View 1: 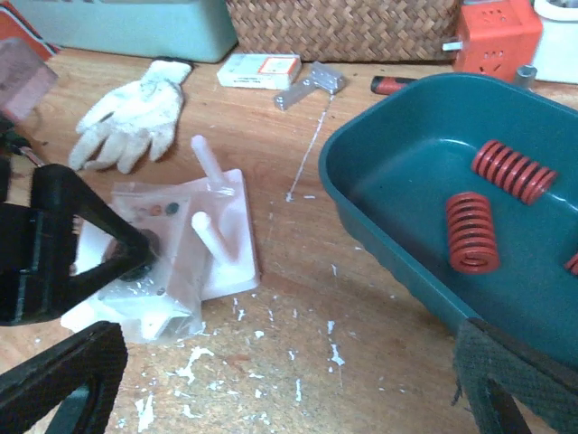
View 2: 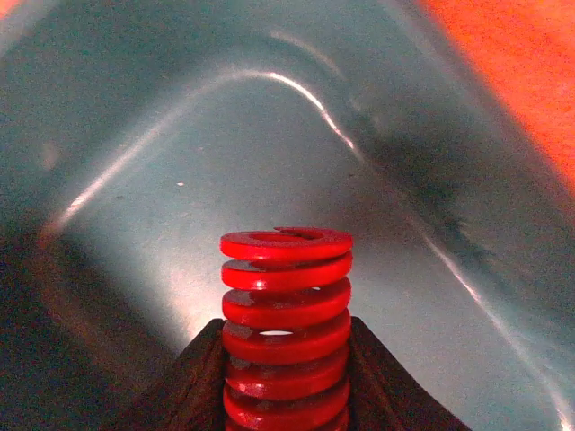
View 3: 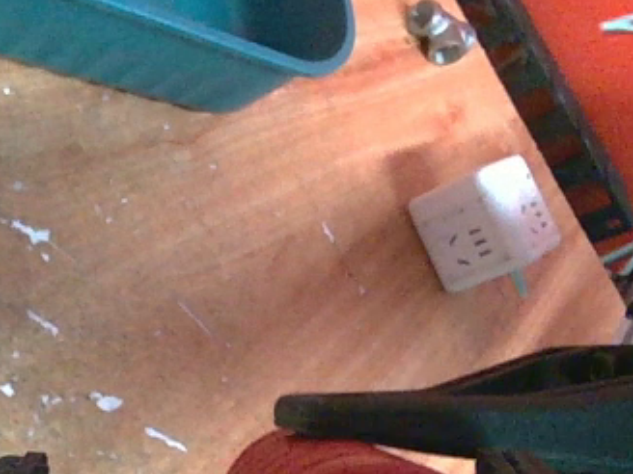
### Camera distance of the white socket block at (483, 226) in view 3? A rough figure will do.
Approx. 0.41 m

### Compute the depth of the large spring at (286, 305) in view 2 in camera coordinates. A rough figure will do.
Approx. 0.07 m

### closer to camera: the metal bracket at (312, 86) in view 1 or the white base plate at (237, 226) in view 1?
The white base plate

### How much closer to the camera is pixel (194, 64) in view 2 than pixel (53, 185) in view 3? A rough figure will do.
0.16 m

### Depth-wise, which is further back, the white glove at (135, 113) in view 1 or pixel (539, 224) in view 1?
The white glove at (135, 113) in view 1

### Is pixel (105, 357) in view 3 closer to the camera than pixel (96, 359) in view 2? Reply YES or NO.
NO

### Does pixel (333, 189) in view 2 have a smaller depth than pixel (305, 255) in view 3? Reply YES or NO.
YES

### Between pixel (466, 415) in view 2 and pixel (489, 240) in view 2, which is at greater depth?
Pixel (466, 415) in view 2

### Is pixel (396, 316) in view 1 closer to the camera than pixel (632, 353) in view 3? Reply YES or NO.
NO

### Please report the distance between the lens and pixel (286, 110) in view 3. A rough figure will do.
Approx. 0.40 m

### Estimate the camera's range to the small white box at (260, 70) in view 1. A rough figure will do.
Approx. 0.43 m

